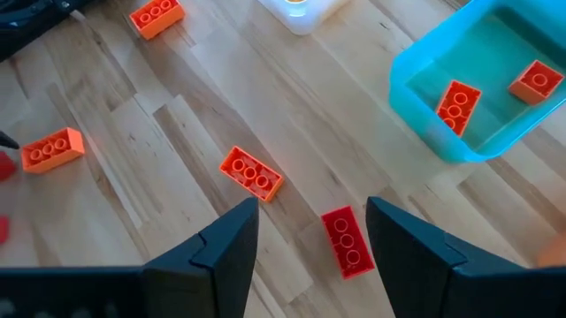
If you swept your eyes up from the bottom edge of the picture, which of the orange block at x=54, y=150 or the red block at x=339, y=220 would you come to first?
The red block.
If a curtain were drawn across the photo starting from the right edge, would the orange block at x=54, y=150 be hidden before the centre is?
No.
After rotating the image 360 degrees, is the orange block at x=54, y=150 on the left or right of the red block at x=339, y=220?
Left.
